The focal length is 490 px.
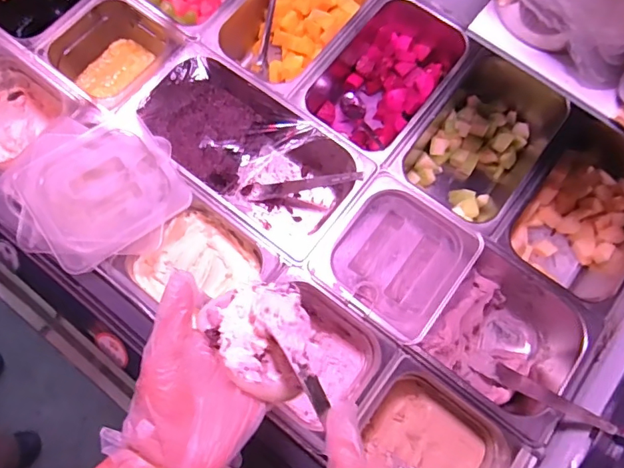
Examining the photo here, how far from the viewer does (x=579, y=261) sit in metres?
0.730

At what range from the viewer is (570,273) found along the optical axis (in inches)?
28.72

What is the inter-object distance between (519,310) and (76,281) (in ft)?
1.908

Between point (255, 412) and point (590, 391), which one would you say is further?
point (590, 391)

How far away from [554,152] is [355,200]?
0.883 ft

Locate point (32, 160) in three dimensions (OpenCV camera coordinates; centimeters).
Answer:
(-35.5, -9.4, 59.9)

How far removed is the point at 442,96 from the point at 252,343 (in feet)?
1.561

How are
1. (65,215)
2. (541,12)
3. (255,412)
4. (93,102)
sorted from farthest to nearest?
(93,102) → (65,215) → (541,12) → (255,412)

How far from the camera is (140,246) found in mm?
590

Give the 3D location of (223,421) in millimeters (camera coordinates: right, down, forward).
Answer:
(-64, 134, 352)

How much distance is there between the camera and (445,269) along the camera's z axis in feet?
2.094

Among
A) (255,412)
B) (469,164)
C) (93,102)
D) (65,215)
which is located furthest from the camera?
(469,164)

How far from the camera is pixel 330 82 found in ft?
2.487

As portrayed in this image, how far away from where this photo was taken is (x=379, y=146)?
70.8 cm

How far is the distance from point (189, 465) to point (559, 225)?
624 millimetres

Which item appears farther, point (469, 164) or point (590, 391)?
point (469, 164)

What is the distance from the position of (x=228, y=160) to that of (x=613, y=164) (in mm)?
566

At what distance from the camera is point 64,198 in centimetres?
59.1

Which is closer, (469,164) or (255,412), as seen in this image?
(255,412)

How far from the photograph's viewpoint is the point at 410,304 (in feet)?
2.085

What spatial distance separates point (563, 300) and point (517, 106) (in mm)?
317

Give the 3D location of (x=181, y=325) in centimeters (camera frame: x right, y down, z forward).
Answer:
(-9.5, 6.6, 34.9)

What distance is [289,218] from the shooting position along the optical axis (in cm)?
74.1
